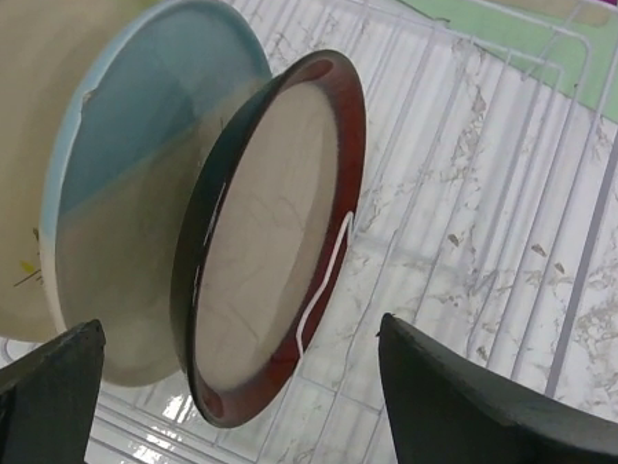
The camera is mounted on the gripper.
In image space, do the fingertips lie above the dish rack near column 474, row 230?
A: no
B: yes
A
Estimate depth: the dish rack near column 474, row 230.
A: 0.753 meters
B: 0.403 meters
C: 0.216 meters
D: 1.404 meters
B
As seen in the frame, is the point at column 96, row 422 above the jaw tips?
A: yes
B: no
B
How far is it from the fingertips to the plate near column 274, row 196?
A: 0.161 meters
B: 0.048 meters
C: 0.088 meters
A
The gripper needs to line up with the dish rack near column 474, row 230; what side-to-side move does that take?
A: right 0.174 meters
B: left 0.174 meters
A
